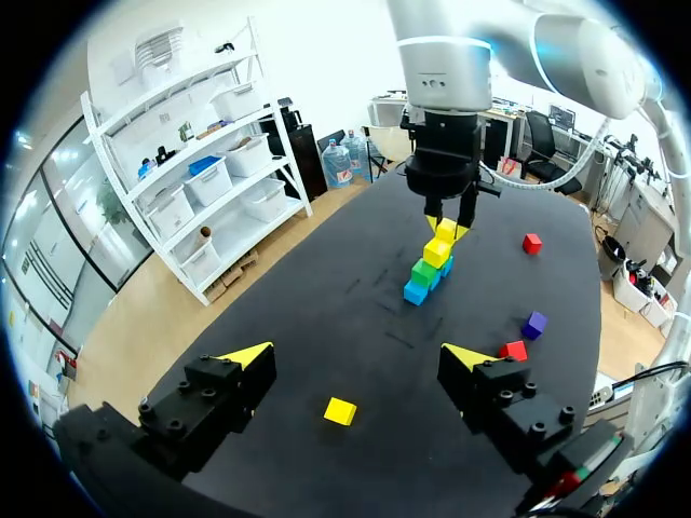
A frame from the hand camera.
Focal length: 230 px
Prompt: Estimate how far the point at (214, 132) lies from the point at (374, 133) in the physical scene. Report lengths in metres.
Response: roughly 1.12 m

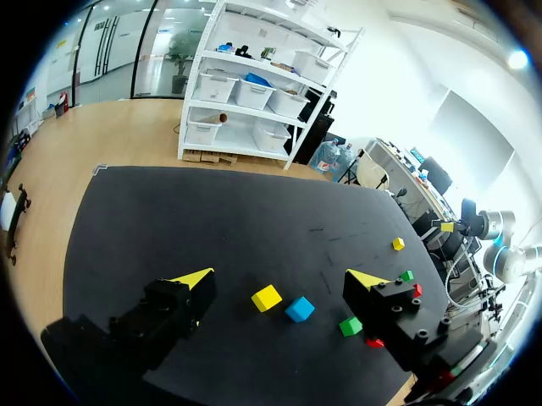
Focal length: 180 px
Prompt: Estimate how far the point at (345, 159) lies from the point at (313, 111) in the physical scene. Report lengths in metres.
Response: roughly 0.81 m

